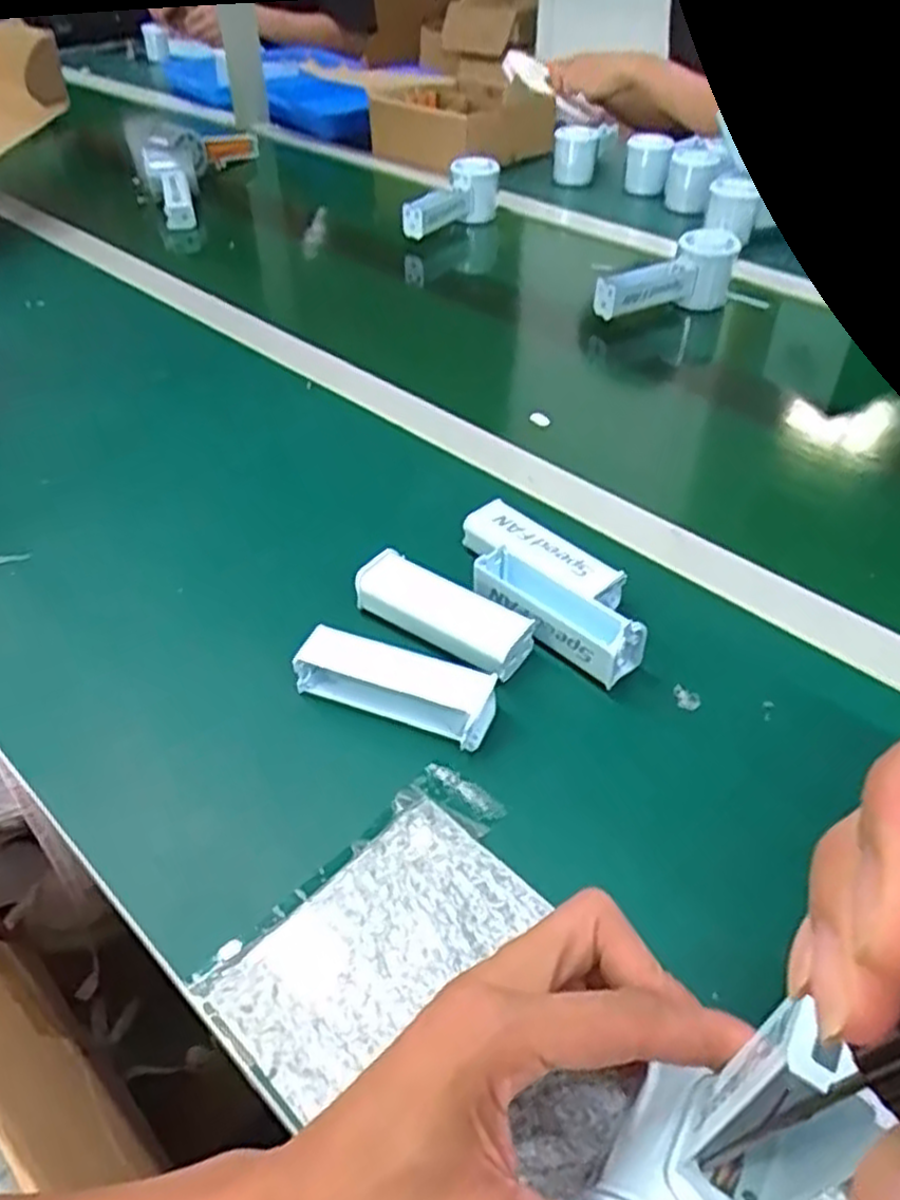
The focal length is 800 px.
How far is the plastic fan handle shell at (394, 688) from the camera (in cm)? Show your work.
Endpoints: (299, 649), (494, 717)
Physical span ≈ 10.7 cm
Apparent span = √((494 - 299)² + (717 - 649)²) = 207 px
Distance = focal length × physical span / apparent span = 800 × 10.7 / 207 = 41.4 cm
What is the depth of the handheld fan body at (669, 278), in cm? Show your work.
Endpoints: (596, 281), (733, 268)
Physical span ≈ 13.1 cm
Apparent span = √((733 - 596)² + (281 - 268)²) = 138 px
Distance = focal length × physical span / apparent span = 800 × 13.1 / 138 = 75.9 cm
